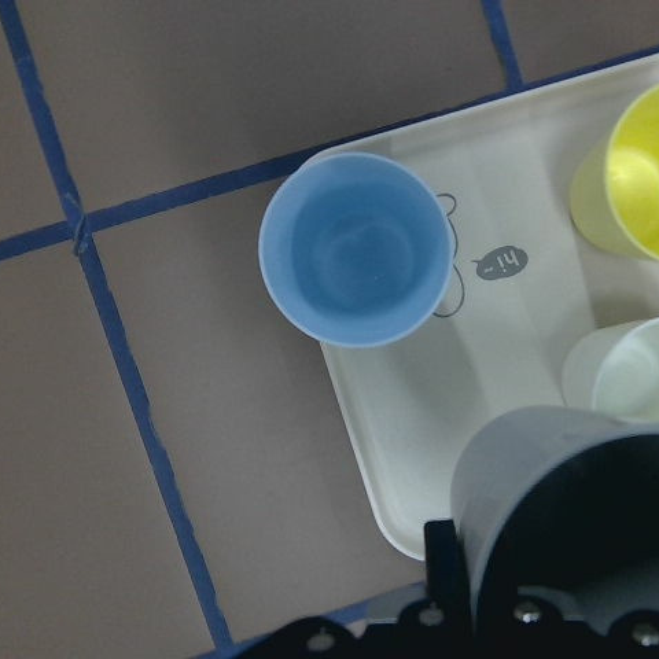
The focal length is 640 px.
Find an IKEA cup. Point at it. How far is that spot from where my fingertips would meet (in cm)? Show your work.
Where the fingertips would meet: pixel (461, 560), depth ≈ 16.0 cm
IKEA cup: pixel (354, 239), depth ≈ 32.2 cm
Forward = object depth - fingertip depth = 32.2 - 16.0 = 16.2 cm
Right of the fingertips ≈ -4.1 cm
Down from the fingertips ≈ -10.4 cm
Straight-line distance = √(forward² + right² + down²) = √(16.2² + (-4.1)² + (-10.4)²) = 19.7 cm
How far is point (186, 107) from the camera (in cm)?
32.2
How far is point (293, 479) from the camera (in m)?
0.34
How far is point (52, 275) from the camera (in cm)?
32.2
